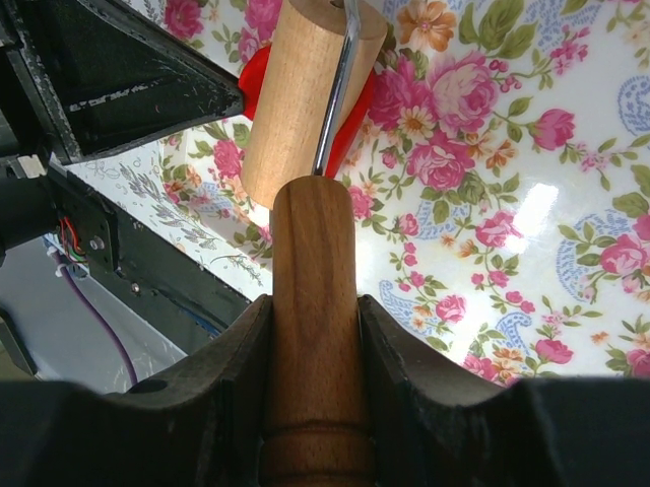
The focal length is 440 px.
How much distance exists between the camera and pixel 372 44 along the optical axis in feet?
0.532

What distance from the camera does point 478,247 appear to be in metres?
0.210

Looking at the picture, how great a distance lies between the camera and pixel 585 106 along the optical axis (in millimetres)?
163

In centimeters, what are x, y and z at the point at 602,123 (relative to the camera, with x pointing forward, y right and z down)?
(16.2, 10.2, -4.4)

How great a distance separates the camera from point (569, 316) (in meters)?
0.200

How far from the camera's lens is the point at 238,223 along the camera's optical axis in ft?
0.973

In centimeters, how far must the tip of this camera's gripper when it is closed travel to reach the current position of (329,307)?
2.8

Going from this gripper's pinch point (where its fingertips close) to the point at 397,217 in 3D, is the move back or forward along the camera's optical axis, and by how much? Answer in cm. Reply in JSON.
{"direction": "forward", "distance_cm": 7.8}

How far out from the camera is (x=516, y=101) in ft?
0.572

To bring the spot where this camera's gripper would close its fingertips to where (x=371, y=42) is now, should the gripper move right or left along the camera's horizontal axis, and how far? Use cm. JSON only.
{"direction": "right", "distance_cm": 1.9}

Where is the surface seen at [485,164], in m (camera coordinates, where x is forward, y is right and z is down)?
(0.191, 0.070, -0.034)

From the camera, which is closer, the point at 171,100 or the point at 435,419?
the point at 435,419

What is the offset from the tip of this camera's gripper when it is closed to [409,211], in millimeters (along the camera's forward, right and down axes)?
(73, 45, -36)

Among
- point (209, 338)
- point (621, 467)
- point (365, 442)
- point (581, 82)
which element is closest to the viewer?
point (621, 467)

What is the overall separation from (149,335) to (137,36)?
34.8 cm

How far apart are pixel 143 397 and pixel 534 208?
175 millimetres

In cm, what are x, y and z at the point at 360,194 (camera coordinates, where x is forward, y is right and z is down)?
(23.4, 1.8, -2.6)

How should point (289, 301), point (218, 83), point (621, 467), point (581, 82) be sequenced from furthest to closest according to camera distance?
point (218, 83) → point (581, 82) → point (289, 301) → point (621, 467)

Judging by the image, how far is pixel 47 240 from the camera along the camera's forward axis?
1.656 feet

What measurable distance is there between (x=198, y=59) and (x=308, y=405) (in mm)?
164

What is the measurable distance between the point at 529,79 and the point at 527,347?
0.128m

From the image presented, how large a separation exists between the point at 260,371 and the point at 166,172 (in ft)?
0.742

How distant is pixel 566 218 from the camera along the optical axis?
18.3 cm

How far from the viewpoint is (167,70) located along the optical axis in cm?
19.0

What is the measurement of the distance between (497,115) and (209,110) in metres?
0.129

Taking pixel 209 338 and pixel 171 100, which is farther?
pixel 209 338

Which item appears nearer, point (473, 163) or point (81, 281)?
point (473, 163)
